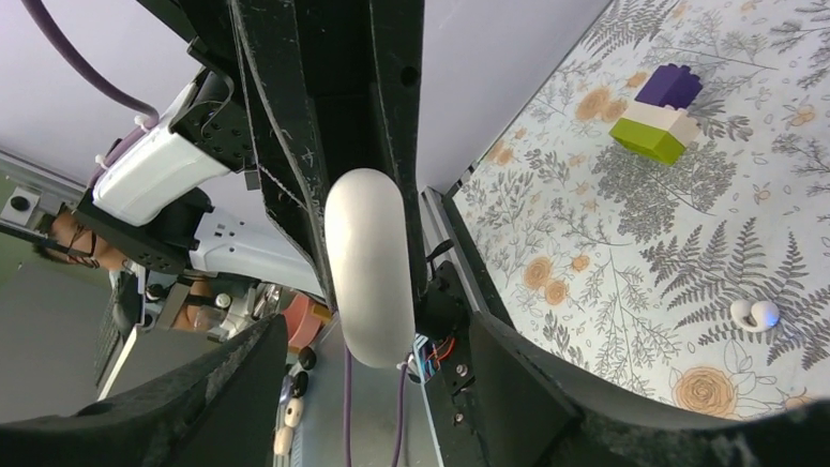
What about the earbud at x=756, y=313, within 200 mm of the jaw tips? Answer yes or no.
no
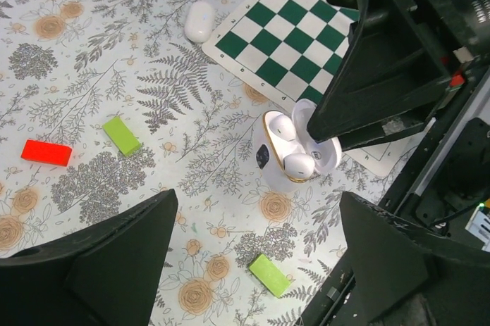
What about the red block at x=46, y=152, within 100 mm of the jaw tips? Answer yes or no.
no
